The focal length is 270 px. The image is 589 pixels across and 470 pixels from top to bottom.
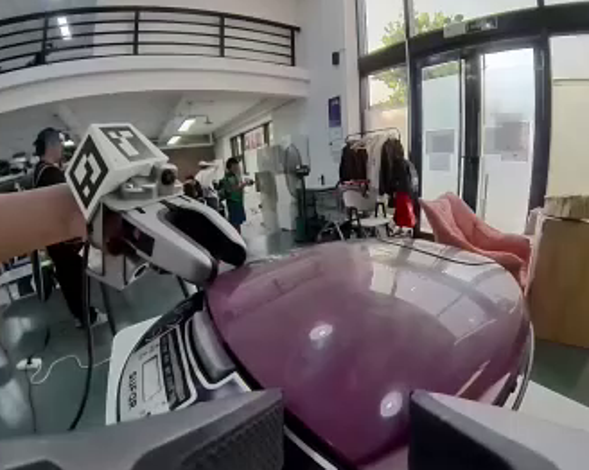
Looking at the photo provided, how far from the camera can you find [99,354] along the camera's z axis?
182.7 centimetres

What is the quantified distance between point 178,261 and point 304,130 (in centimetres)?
486.1

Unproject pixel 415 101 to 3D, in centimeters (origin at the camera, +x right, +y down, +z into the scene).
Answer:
(146.9, -173.9, 307.8)

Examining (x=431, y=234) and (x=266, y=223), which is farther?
(x=266, y=223)

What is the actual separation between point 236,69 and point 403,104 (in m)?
2.482

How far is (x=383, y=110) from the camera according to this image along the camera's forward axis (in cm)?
362.0

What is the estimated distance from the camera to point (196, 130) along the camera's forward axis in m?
6.187

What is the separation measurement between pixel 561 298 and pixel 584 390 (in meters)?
0.563

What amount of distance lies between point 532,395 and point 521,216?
111.14 inches

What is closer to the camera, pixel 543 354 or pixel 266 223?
pixel 543 354

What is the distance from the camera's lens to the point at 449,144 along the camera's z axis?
9.308 ft

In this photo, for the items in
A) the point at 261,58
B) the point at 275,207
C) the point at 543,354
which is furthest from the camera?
the point at 275,207

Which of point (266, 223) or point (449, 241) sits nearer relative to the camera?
point (449, 241)

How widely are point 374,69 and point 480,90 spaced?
1641mm

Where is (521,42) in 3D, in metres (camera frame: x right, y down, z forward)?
(2.119, -2.021, 1.837)

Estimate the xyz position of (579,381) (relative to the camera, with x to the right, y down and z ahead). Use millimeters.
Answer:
(1547, 797, 867)

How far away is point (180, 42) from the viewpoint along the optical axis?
3.617m

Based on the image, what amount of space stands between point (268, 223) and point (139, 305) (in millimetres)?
3100

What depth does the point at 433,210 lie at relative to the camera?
148.0 cm

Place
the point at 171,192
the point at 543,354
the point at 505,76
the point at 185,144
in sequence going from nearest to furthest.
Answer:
the point at 171,192
the point at 543,354
the point at 505,76
the point at 185,144

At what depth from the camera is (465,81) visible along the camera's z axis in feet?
8.126

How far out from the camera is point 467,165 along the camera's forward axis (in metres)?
2.665

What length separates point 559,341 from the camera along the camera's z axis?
45.16 inches
